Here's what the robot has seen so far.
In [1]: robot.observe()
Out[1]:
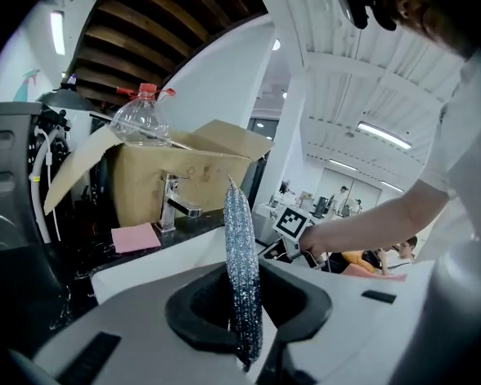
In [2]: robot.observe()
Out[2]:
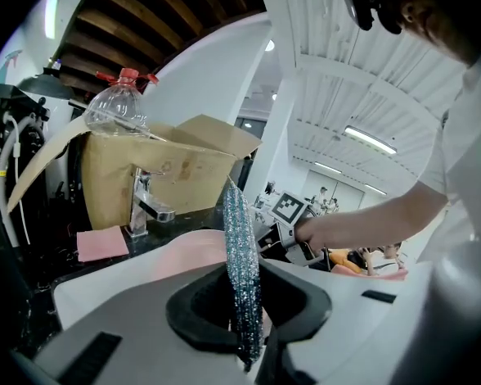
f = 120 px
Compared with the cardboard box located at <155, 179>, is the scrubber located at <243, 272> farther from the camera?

No.

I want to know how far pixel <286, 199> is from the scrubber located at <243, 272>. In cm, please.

21.0 centimetres.

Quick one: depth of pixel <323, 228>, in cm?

21.2 centimetres.

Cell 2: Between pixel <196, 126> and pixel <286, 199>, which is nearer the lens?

Pixel <286, 199>.

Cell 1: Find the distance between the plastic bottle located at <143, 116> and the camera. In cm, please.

31.6 centimetres.

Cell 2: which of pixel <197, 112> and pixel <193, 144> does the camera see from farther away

Pixel <197, 112>.

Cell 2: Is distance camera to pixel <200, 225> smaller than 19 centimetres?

No.

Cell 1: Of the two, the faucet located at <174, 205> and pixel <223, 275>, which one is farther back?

The faucet located at <174, 205>.

